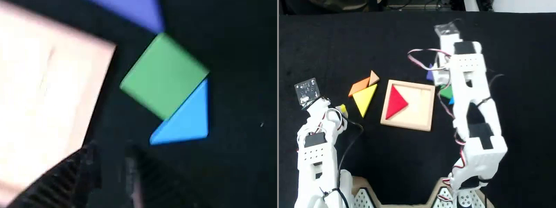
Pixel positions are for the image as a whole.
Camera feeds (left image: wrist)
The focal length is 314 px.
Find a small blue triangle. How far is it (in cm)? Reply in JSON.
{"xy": [185, 120], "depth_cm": 19.3}
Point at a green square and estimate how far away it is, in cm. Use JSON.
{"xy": [163, 76], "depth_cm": 18.4}
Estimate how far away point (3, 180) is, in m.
0.214
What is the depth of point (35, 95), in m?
0.195
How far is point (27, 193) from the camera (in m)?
0.100
